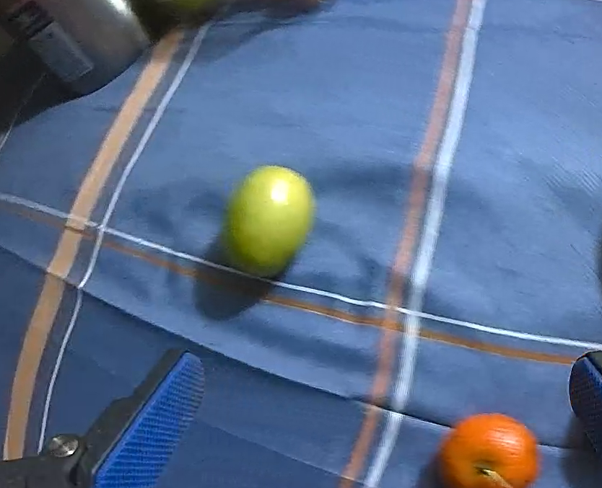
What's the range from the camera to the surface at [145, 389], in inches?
The range from the camera to the surface at [145, 389] is 3.7 inches.
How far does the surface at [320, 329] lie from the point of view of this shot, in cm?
The camera is separated from the surface at [320, 329] by 19.6 centimeters.
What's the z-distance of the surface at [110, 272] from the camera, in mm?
Looking through the camera, the surface at [110, 272] is about 254 millimeters away.
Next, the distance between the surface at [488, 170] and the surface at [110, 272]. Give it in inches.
The straight-line distance between the surface at [488, 170] and the surface at [110, 272] is 8.7 inches.
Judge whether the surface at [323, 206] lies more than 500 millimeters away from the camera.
no
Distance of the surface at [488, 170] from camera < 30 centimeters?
yes
